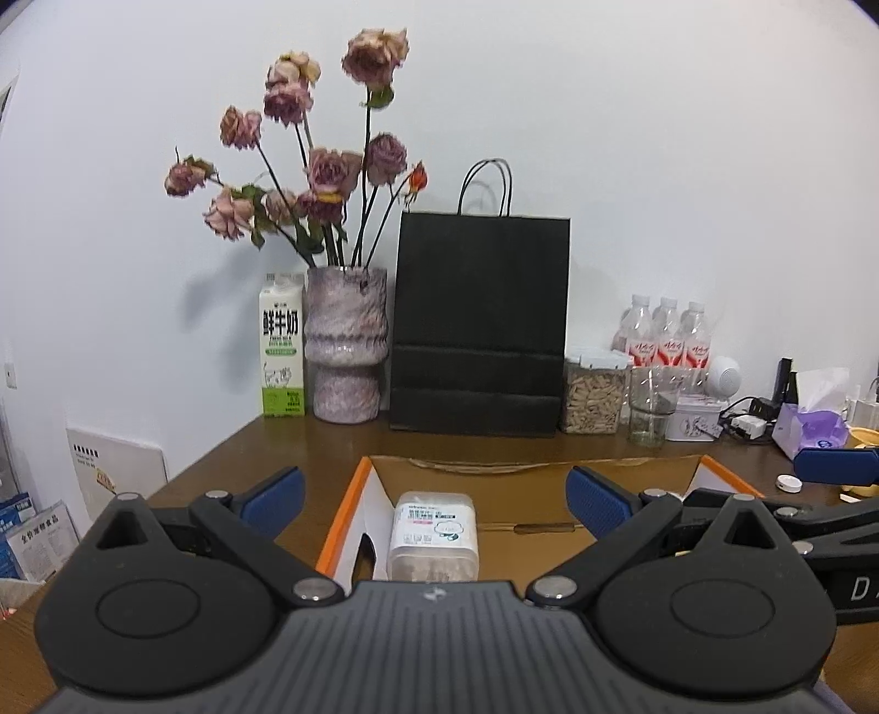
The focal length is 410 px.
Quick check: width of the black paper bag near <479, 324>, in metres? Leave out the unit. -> 0.251
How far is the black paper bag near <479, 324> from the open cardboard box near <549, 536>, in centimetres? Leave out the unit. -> 32.9
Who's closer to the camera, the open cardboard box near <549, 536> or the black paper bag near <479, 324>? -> open cardboard box
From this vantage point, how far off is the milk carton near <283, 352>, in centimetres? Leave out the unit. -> 62.4
